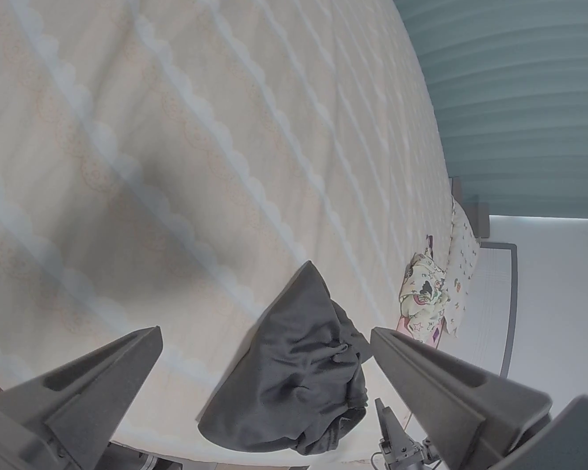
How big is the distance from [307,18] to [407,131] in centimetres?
41.8

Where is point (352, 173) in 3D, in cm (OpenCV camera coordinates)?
(8.7, -8.9, 33.1)

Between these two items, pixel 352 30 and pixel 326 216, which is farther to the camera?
pixel 352 30

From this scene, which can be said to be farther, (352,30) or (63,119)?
(352,30)

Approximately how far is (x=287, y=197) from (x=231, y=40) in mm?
166

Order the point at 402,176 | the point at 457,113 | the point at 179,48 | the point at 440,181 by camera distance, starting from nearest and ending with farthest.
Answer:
the point at 179,48 < the point at 402,176 < the point at 440,181 < the point at 457,113

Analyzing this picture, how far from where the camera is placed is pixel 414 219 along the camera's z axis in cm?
59.8

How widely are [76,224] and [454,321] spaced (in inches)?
61.47

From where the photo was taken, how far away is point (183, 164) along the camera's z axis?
0.152m

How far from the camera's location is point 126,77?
111 millimetres

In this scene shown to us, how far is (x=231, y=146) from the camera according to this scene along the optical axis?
182mm

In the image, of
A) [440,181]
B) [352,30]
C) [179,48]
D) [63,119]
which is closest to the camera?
[63,119]

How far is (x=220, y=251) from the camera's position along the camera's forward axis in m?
0.181

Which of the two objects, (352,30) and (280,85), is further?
(352,30)

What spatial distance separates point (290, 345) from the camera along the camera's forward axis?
8.91 inches

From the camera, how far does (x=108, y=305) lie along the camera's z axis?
0.117 meters

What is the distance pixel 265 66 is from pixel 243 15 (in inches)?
2.46

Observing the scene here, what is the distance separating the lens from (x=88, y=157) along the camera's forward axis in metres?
0.102

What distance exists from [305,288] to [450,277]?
3.613 feet

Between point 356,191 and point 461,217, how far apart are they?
130.6 cm

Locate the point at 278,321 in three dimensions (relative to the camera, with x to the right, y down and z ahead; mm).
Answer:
(-14, 85, 219)

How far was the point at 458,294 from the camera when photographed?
105.5 centimetres

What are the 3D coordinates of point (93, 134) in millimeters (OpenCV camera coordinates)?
(-124, -63, 103)
